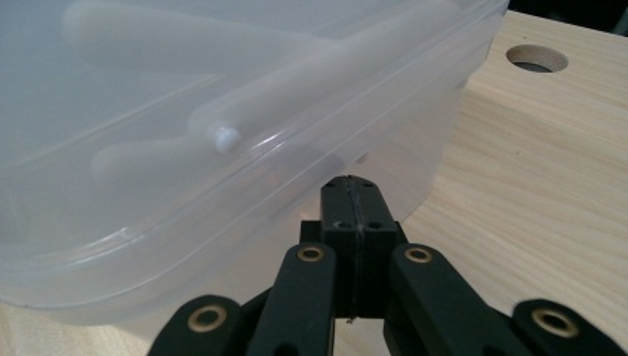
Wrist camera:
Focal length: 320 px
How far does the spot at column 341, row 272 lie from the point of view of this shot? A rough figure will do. Close to 8 cm.
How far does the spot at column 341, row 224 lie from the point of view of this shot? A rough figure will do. Close to 8 cm.
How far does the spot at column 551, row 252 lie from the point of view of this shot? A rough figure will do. Close to 17 cm.
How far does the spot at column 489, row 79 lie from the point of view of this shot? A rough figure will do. Close to 27 cm.
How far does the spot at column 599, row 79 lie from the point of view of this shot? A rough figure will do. Close to 26 cm.
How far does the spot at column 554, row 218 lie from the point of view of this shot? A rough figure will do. Close to 18 cm.
